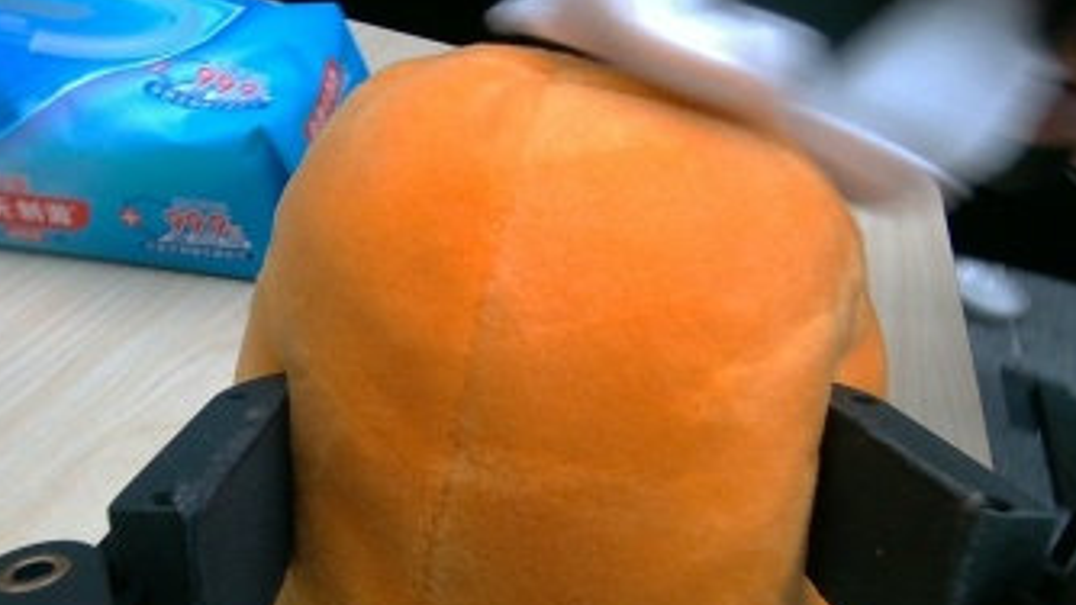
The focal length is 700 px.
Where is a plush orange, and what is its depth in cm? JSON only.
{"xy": [565, 326], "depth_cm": 7.2}
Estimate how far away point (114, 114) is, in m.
0.22
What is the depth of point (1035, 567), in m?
0.07
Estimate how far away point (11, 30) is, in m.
0.23
